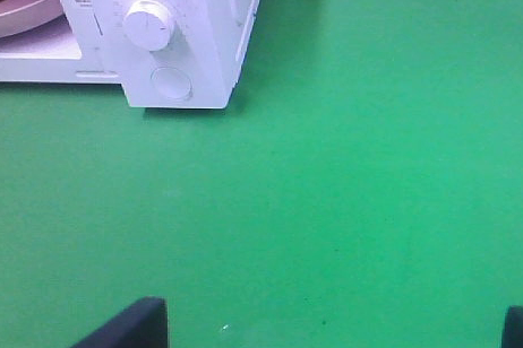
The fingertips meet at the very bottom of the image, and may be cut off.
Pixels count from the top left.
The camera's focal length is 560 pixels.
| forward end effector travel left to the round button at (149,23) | 356 millimetres |
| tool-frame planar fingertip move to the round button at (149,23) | left by 138 millimetres; up by 39 millimetres |
